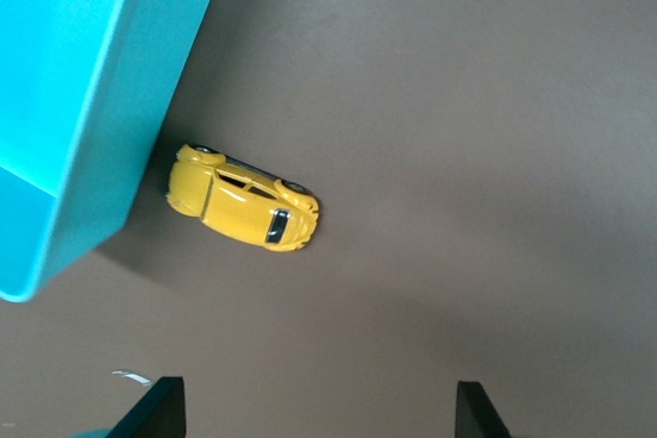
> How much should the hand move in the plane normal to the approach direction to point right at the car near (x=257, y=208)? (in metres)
To line the gripper up with the car near (x=257, y=208) in its own frame, it should move 0.049 metres to the left and 0.065 metres up.
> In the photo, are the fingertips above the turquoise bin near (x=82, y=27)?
No.
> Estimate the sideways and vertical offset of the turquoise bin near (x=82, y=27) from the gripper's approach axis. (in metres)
In the gripper frame, pointing the fingers straight at the turquoise bin near (x=82, y=27) calls for a shift of 0.169 metres to the left and 0.186 metres up.
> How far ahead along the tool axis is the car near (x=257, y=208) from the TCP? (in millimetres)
138 millimetres in the pointing direction.
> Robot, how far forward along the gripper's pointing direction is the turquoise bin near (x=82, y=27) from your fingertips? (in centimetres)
Roughly 15.8 centimetres ahead of the tips.
